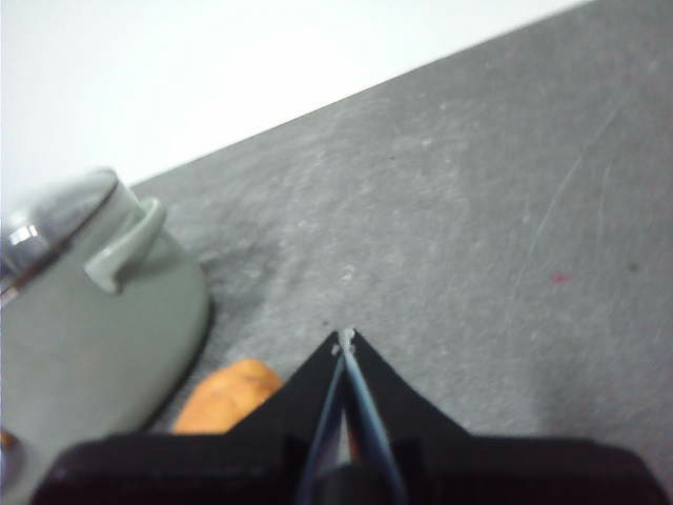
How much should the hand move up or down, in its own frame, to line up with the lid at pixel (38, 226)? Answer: 6.2 centimeters down.
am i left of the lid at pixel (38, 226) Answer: Nope.
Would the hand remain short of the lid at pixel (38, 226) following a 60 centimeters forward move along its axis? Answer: Nope.
